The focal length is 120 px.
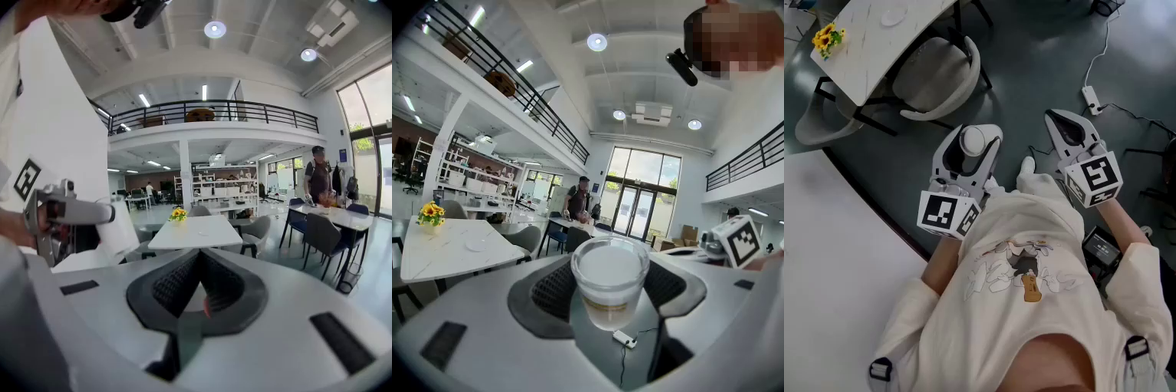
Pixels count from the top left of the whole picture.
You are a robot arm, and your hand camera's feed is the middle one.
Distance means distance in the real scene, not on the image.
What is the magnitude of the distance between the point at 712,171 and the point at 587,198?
5.79 metres

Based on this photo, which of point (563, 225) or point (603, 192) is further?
point (603, 192)

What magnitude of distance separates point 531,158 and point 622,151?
14.655 feet

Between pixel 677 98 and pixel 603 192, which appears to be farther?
pixel 603 192

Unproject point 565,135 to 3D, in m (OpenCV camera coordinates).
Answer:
(-0.927, -2.323, 4.251)

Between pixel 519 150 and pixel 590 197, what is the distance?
12.417 feet

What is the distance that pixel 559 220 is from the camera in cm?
210.0

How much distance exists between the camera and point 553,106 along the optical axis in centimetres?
341.0

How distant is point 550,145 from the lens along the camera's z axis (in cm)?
354.7

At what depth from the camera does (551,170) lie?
6582mm

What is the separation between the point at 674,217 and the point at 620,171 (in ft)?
10.79

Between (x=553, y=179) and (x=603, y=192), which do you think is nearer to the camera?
(x=603, y=192)

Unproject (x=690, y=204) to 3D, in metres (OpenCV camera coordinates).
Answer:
(4.366, 0.390, 3.818)

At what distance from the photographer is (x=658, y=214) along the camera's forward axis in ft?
14.89

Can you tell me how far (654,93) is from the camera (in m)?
3.10

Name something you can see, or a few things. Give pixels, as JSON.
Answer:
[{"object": "cup", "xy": [608, 294]}]

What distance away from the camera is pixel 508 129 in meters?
2.78

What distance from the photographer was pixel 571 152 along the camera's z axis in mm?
4702
